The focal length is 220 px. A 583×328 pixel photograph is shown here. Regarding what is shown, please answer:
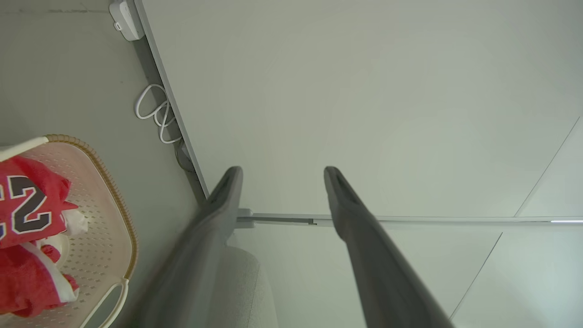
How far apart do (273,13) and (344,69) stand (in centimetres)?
21.9

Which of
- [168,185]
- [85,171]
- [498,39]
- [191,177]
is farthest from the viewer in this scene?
[191,177]

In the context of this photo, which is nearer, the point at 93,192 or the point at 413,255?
the point at 93,192

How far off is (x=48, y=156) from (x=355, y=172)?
73.3 cm

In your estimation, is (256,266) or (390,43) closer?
(390,43)

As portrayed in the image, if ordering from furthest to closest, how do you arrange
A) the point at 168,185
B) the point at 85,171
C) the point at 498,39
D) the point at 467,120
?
the point at 168,185 → the point at 467,120 → the point at 498,39 → the point at 85,171

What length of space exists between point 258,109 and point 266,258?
0.77m

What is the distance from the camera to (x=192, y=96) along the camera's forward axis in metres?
0.66

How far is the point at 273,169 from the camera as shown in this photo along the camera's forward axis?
779 mm

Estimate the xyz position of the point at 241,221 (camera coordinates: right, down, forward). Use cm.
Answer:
(-20.6, 27.4, 94.8)

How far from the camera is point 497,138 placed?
634 millimetres

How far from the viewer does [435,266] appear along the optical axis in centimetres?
95.5

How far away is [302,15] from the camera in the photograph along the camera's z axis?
52.0 cm

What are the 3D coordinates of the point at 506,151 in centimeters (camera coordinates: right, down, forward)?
(66.3, -1.6, 65.4)

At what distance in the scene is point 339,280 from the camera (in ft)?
3.67

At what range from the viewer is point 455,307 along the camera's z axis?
1.11 meters

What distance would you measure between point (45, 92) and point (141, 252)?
0.46m

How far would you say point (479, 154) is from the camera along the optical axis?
0.67 metres

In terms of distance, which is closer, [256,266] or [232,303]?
[232,303]

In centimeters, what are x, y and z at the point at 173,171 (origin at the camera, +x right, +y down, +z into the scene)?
(-41.1, 5.4, 78.5)

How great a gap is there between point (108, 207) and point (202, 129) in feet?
1.23

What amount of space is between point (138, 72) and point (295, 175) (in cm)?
57.2

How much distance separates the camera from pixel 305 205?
860 millimetres
